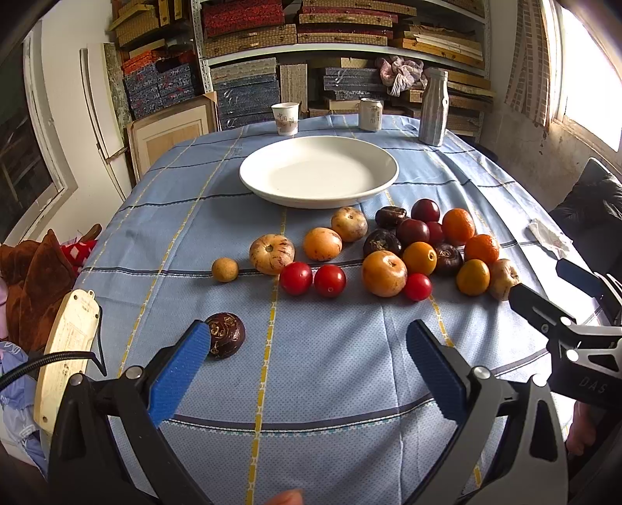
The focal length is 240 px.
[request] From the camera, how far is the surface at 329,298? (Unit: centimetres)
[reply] about 22.6 centimetres
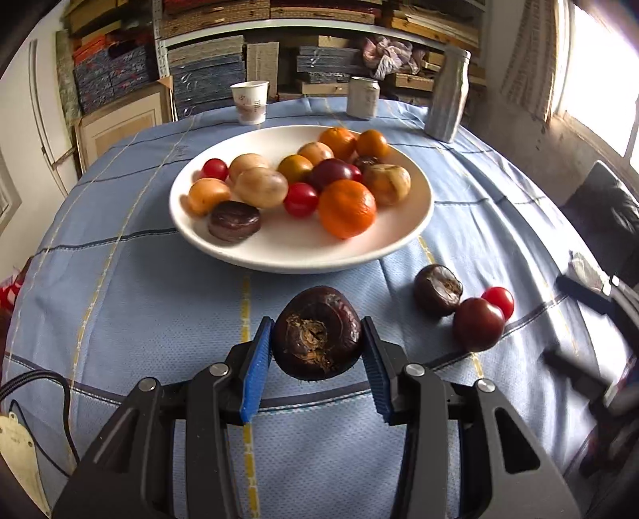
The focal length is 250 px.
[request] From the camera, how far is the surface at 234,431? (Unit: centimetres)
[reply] about 11.2 centimetres
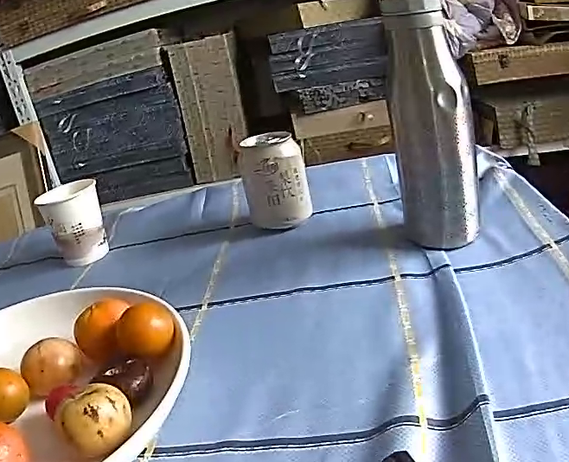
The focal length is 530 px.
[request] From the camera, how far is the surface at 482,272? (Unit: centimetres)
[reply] about 39.7 centimetres
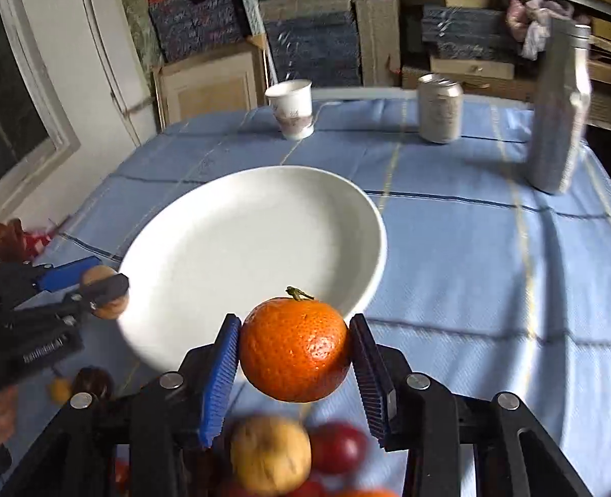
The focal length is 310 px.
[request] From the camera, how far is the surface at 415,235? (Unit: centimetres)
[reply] about 28.7 centimetres
